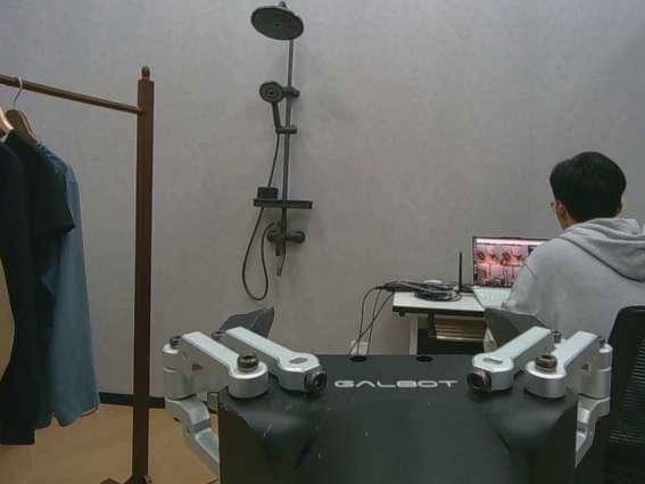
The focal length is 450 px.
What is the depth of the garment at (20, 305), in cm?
94.5
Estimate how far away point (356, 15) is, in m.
2.213
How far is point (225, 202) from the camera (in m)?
2.296
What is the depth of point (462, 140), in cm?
216.7
